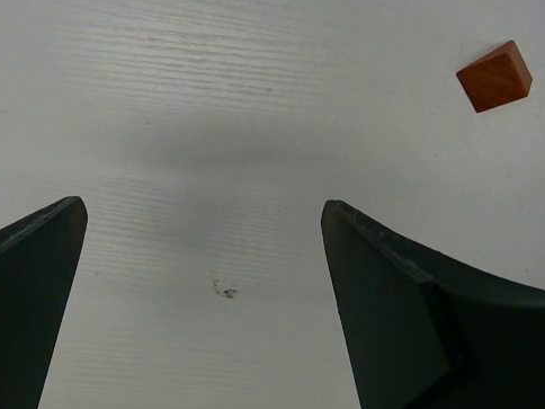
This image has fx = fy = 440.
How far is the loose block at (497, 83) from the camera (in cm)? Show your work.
Real size ≈ 3.2 cm
Opposite edges: (484, 55), (507, 103)
Size in pixels = √((507 − 484)² + (103 − 55)²) = 53 px
Distance = focal length × real size ÷ size in pixels = 440 × 3.2 ÷ 53 = 26.6 cm
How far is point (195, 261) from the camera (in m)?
0.277
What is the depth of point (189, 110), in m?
0.266
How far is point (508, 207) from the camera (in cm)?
28.0
